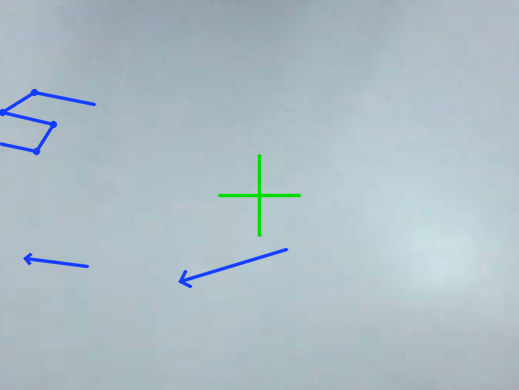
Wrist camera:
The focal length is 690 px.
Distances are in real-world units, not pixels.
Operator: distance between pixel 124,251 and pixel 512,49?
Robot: Estimated: 4.6 inches.
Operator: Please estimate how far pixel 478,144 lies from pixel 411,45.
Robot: That's roughly 1.6 inches.
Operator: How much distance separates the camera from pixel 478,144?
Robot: That's 7.9 inches.
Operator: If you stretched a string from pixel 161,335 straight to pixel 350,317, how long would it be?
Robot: It comes to 2.5 inches.
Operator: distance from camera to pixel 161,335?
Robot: Pixel 161,335 sits about 8.6 inches away.
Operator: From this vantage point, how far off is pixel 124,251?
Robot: 7.8 inches.
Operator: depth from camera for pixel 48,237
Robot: 7.5 inches from the camera.
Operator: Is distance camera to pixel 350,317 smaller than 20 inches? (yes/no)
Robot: yes
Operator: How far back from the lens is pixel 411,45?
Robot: It's about 7.0 inches away.
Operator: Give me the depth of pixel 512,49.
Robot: Close to 7.3 inches.
